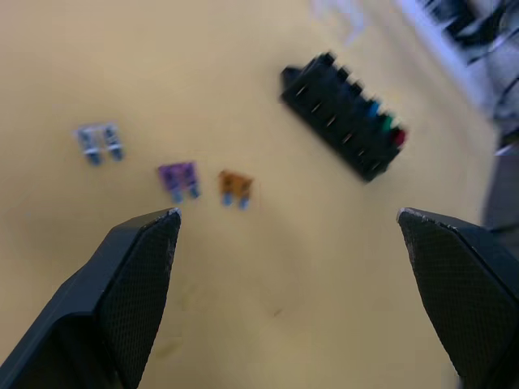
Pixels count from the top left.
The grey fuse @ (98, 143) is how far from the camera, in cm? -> 15.1 cm.
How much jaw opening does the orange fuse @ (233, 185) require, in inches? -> 0.7 in.
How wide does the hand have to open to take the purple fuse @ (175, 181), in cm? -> 1.7 cm.
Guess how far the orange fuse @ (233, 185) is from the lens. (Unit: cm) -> 18.0 cm.
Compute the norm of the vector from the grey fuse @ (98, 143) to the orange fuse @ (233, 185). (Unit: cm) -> 7.1 cm.
